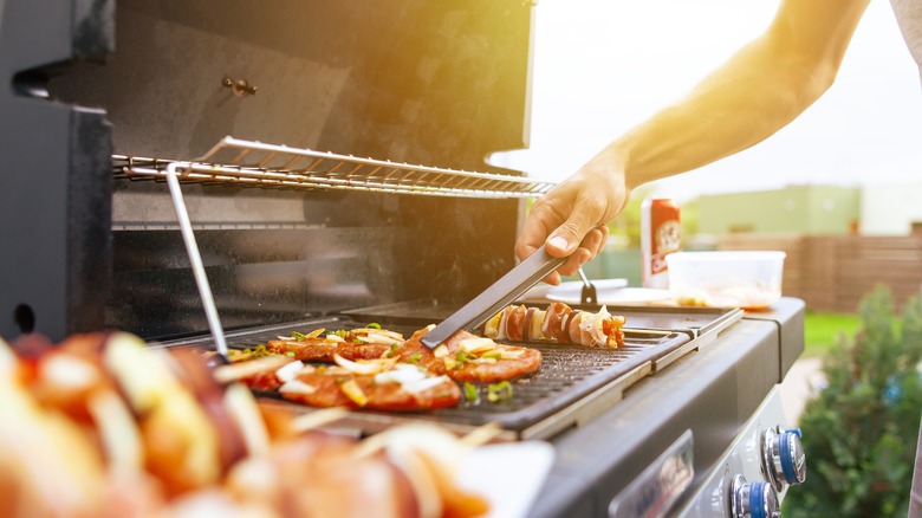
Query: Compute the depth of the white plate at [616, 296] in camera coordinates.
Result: 1.60 metres
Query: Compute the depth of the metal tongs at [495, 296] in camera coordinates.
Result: 1.13 metres
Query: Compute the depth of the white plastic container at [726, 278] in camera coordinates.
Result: 1.59 metres
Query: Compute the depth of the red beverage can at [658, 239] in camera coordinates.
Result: 1.81 metres
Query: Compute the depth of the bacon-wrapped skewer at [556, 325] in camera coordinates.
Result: 1.27 metres
